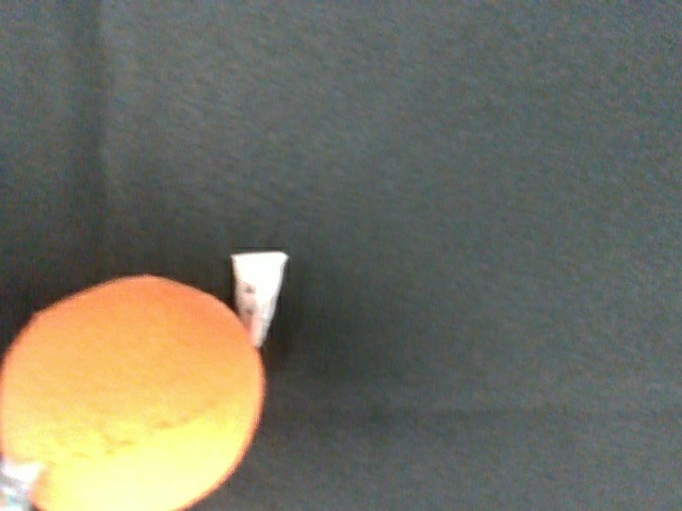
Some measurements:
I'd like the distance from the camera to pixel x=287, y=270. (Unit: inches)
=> 8.3 inches.
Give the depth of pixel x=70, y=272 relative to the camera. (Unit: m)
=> 0.213 metres.
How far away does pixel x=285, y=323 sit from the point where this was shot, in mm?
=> 211 millimetres.
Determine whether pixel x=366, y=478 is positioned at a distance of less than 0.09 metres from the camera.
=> Nope.
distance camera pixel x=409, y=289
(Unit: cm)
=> 21.1 centimetres.
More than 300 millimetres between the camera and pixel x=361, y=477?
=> Nope.
